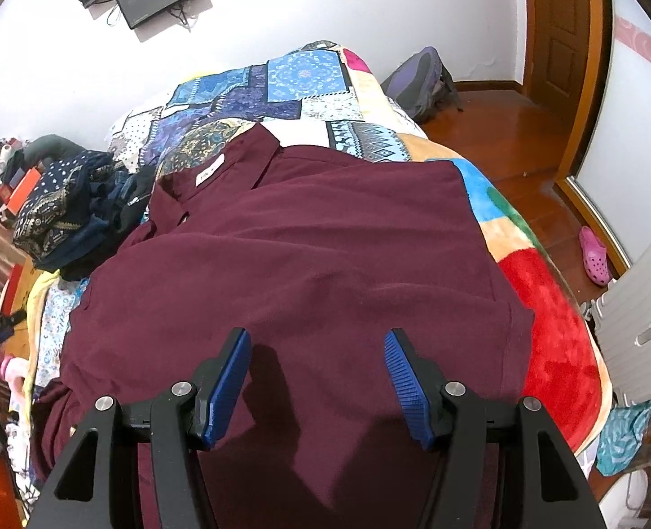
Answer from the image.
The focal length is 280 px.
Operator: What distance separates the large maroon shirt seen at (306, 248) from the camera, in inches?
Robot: Roughly 6.4 in.
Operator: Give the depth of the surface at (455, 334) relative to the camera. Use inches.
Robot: That's 5.0 in.
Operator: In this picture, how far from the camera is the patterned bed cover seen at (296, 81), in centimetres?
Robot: 58.3 cm.
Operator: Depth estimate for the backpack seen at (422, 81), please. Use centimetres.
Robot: Looks like 109.8 cm.
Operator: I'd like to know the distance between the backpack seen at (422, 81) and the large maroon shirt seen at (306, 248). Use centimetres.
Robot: The distance is about 139.2 cm.
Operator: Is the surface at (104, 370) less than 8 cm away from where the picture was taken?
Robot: no
